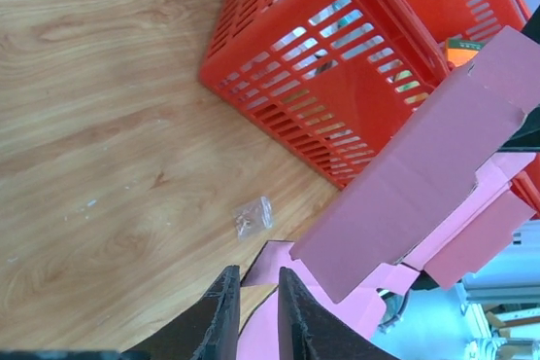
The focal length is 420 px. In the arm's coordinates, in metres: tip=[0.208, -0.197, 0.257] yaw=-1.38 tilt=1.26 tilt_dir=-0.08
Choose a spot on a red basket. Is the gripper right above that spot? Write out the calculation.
Red basket: pixel (324, 64)
Spot straight below the gripper: (48, 307)
Offset right in the picture ≈ 0.177 m
Offset up in the picture ≈ 0.234 m
Picture right, in the arm's axes = (cos(yaw), sin(yaw)) = (cos(-1.38), sin(-1.38)) = (0.190, -0.982)
Picture up, in the arm's axes = (-sin(yaw), cos(yaw)) = (0.982, 0.190)
Move = offset right × picture right + offset up × picture up = 0.177 × (0.190, -0.982) + 0.234 × (0.982, 0.190) = (0.263, -0.129) m
Target = tip + move = (0.208, -0.197) + (0.263, -0.129) = (0.471, -0.326) m
Distance to move = √(0.263² + (-0.129)²) = 0.293 m
Lined up (within 0.02 m)? 0.293 ≥ 0.02, so no
